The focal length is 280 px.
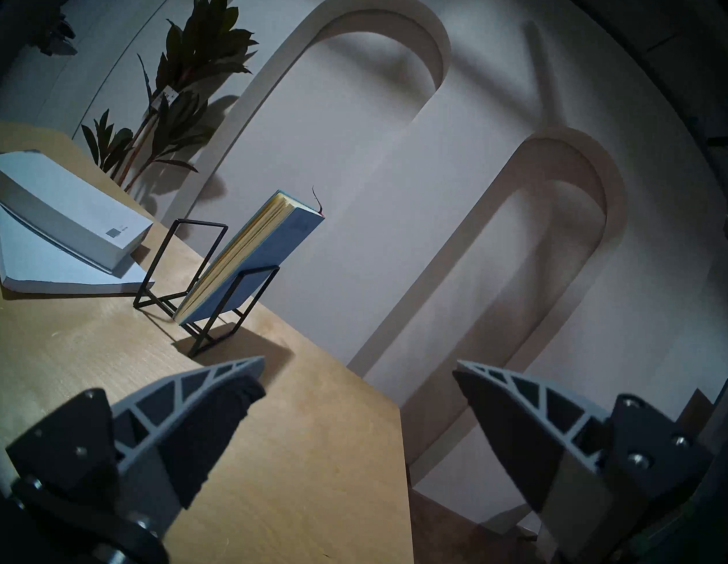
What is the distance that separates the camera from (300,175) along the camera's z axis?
1.544m

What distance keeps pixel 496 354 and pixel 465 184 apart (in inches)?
39.34

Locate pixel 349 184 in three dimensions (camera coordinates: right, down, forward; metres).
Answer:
(-0.079, -0.540, 1.538)

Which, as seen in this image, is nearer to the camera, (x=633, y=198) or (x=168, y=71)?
(x=168, y=71)

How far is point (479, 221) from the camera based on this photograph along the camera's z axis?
155.2 centimetres

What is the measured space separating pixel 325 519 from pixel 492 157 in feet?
4.978

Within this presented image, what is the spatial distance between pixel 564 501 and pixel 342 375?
55.6 cm

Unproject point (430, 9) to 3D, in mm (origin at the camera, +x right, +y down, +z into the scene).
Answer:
(352, -1433, 1232)

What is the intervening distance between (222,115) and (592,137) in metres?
1.953

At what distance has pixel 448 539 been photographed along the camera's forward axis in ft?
4.321

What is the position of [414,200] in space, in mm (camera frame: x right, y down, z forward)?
(244, -397, 1357)

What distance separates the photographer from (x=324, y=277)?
1.417 meters

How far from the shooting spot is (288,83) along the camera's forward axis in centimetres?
148.4

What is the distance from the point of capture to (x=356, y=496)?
0.326 metres

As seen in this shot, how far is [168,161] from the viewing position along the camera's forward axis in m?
1.283

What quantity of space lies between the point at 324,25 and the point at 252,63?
1.682 feet

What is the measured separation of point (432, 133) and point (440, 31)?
0.621 m

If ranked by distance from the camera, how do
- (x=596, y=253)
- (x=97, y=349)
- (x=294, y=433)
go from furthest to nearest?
(x=596, y=253) > (x=294, y=433) > (x=97, y=349)

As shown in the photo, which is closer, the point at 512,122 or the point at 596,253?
the point at 512,122

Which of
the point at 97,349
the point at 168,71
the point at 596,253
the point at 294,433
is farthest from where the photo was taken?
the point at 596,253

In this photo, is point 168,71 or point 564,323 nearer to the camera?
point 168,71

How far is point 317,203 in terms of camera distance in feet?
5.098

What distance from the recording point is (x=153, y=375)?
28.1 cm
